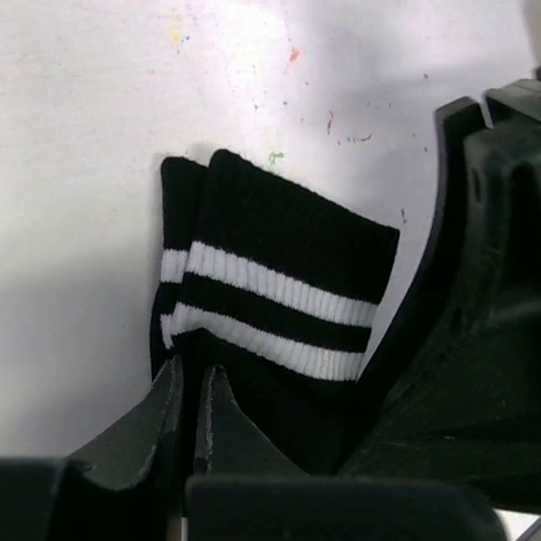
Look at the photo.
the sock at (288,271) forward offset from the fingertips along the gripper's pointing direction:
3.2 cm
the sock at (288,271) sideways correction:
right: 2.8 cm
